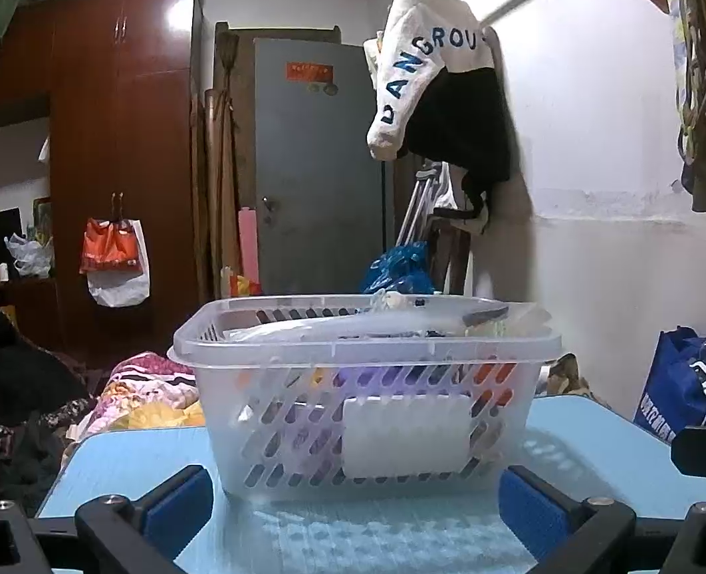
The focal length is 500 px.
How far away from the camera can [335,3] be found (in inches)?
113.89

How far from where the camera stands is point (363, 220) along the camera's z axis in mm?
2939

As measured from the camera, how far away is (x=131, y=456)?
0.41 m

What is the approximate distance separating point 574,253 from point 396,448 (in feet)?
3.48

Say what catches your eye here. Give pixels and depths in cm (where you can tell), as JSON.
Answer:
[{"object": "light blue table", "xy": [388, 559], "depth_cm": 27.9}, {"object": "white block", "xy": [406, 436], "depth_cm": 34.6}, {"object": "grey door", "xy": [318, 167], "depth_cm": 282.0}, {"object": "clear plastic slotted basket", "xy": [282, 420]}]

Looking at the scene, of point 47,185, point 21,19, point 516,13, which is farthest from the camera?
point 47,185

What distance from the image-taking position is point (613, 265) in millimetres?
1070

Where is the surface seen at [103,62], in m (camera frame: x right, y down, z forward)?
(-1.282, -1.219, 2.172)

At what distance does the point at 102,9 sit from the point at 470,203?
7.172 ft

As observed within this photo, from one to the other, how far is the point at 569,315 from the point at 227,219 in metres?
2.04

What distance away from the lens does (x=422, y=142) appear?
1424 mm

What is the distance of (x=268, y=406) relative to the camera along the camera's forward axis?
0.33 meters

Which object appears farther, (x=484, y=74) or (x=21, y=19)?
(x=21, y=19)

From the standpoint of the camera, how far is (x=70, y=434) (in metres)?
1.06

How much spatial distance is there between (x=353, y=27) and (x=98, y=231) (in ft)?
6.59

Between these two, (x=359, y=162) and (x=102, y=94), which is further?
(x=359, y=162)

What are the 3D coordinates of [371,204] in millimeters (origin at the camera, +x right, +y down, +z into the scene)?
(108, -494, 2939)

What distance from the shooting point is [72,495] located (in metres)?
0.33
